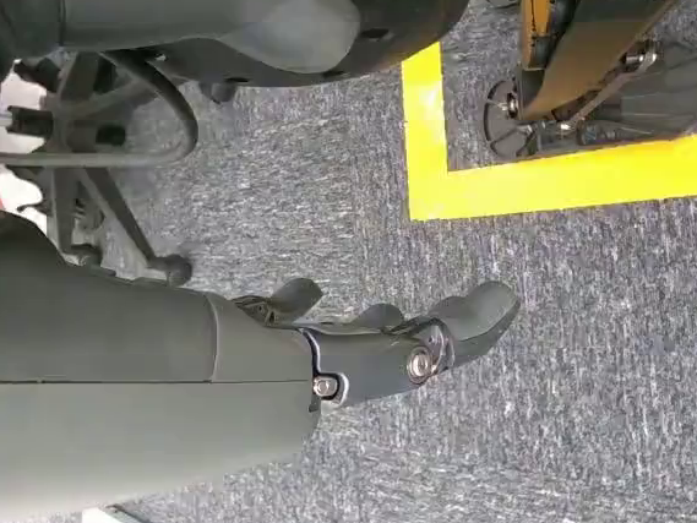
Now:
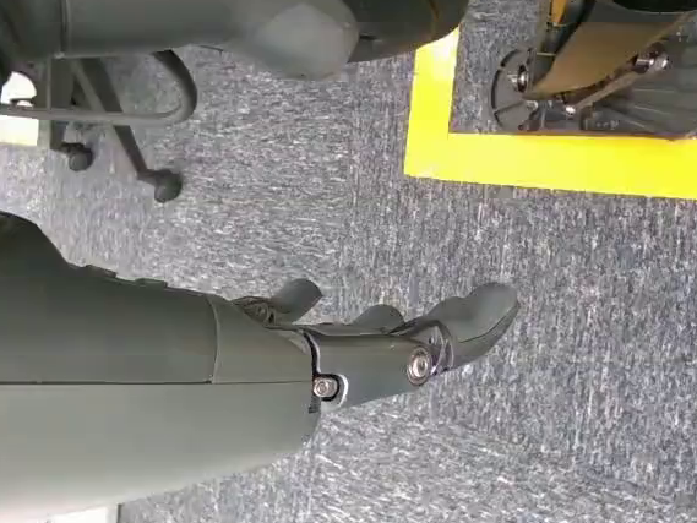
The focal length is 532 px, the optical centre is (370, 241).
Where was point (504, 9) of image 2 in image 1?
[481, 46]
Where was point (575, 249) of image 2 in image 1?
[596, 264]
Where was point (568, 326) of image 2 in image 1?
[606, 344]
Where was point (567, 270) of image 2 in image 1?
[593, 287]
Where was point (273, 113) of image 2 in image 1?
[273, 182]
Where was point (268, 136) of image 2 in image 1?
[271, 205]
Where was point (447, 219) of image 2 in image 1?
[462, 257]
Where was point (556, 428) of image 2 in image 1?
[615, 455]
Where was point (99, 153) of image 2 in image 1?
[108, 249]
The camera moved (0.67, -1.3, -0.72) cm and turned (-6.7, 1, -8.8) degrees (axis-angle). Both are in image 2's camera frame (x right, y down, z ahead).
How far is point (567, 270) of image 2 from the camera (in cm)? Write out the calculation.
Match in image 1: (593, 287)
Lens distortion: small
With the camera's turn undone = (593, 287) rotated by (6.7, -1, 8.8) degrees = (576, 257)
Parallax in y = 257 - 270 = -13 px
Pixels from centre = 257 - 241 = 16 px
Depth = (focal length * move down - pixels from centre * move ahead) / parallax = (532 * (-1.3) - 16 * (-0.72)) / (-13) = (-691.6 - (-11.52)) / (-13) = -680.08 / (-13) = 52.3 cm
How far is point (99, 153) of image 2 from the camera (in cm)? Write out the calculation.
Match in image 1: (108, 249)
Lens distortion: small
With the camera's turn undone = (108, 249) rotated by (6.7, -1, 8.8) degrees = (101, 145)
Parallax in y = 145 - 153 = -8 px, too small to triangulate
Depth ≈ 110.0 cm
